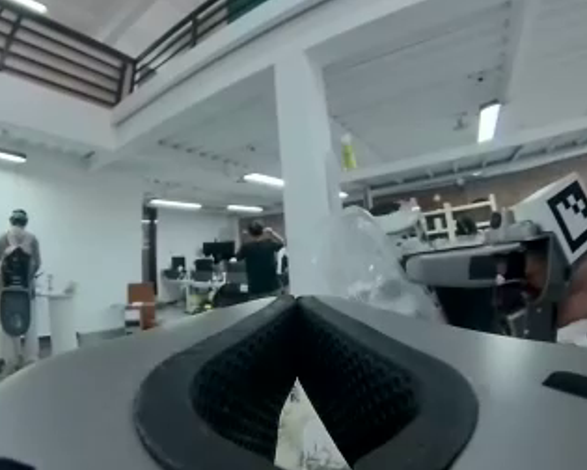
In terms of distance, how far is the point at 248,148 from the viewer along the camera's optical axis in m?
4.150

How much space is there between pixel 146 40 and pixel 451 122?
7126mm

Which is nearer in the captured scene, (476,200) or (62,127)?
(62,127)

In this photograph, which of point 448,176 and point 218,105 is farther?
point 218,105

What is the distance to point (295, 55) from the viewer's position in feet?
5.176

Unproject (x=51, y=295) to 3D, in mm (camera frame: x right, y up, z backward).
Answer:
(-2713, -846, -2713)

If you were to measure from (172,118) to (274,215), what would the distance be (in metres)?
5.506

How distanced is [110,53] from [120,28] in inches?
72.68

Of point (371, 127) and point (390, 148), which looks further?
point (390, 148)

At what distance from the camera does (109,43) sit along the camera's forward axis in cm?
414.6

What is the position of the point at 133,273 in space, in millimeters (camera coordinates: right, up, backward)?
(-2671, -743, -4497)

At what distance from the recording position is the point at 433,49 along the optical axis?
195.0 cm

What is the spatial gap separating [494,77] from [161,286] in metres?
8.291

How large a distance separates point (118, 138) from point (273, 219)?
518.1cm

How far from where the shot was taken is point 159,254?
7.156 meters

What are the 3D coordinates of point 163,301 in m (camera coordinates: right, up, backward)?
(-3.495, -1.912, -7.470)

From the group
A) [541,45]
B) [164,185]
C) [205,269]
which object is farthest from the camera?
[205,269]

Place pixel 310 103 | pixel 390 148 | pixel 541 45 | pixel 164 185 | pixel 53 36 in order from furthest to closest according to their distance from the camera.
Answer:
pixel 164 185
pixel 390 148
pixel 53 36
pixel 541 45
pixel 310 103

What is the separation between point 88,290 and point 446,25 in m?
5.485

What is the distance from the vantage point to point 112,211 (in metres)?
4.206

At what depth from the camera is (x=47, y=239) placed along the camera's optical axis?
334.4 cm

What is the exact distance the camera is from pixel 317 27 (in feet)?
4.852

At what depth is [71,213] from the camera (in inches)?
143.47
